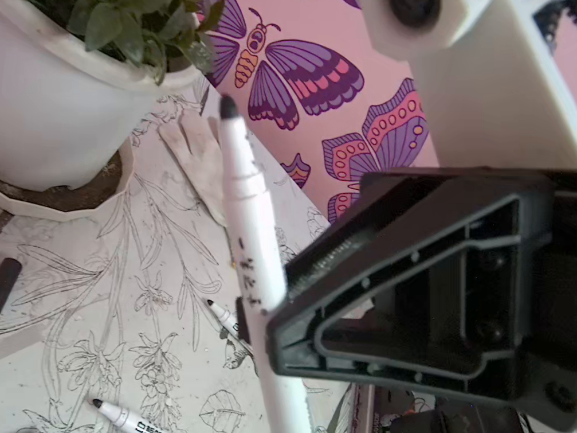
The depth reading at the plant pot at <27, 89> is 20.6 centimetres.
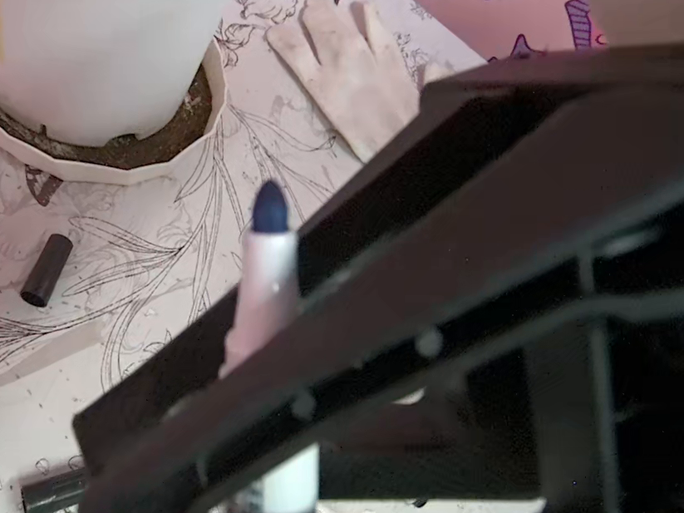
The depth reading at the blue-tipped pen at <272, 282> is 7.7 centimetres.
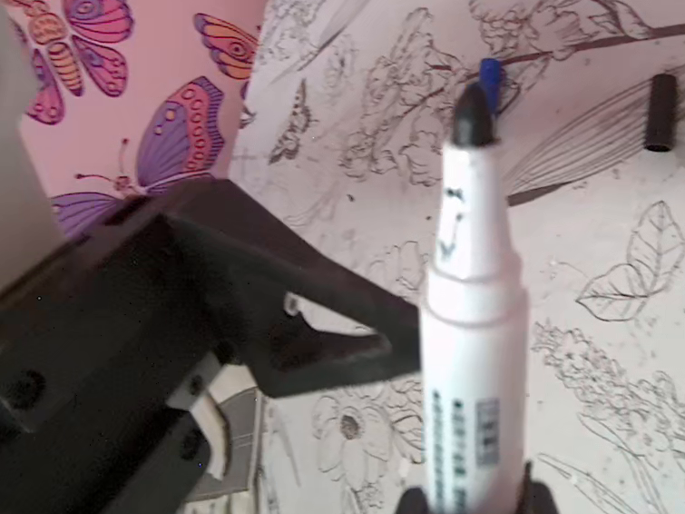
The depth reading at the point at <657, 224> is 27.0 centimetres.
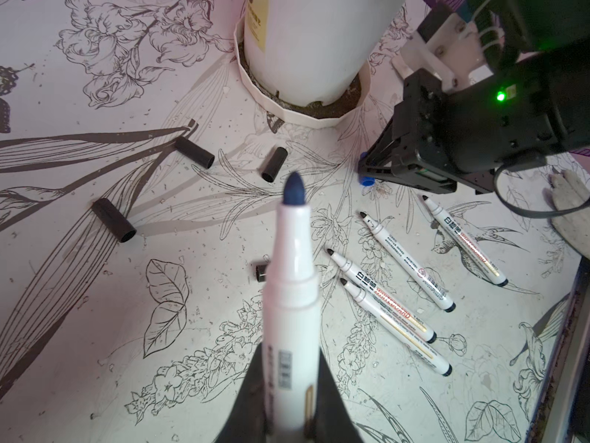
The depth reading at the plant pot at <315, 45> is 21.0 centimetres.
